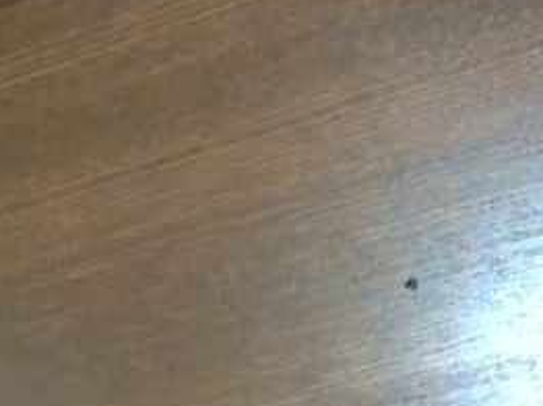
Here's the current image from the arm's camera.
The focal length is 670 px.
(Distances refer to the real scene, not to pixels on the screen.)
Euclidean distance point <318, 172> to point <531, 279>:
3.6 inches
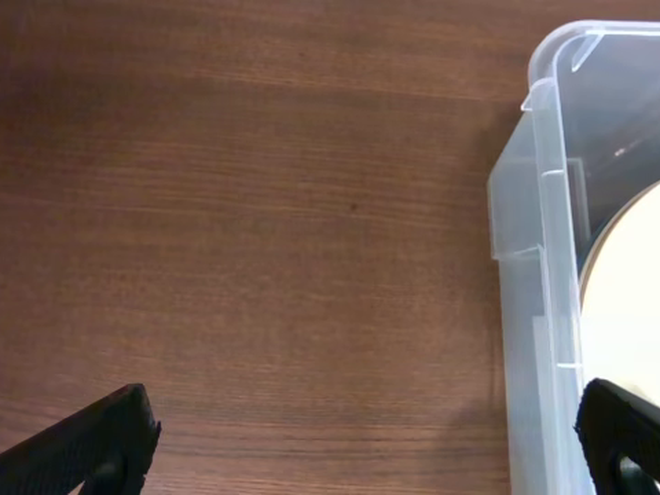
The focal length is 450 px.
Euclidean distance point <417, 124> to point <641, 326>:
8.3 inches
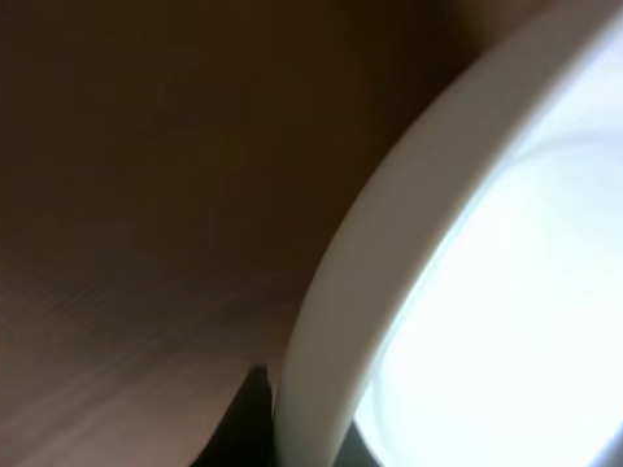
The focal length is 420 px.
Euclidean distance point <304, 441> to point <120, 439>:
6.0 inches
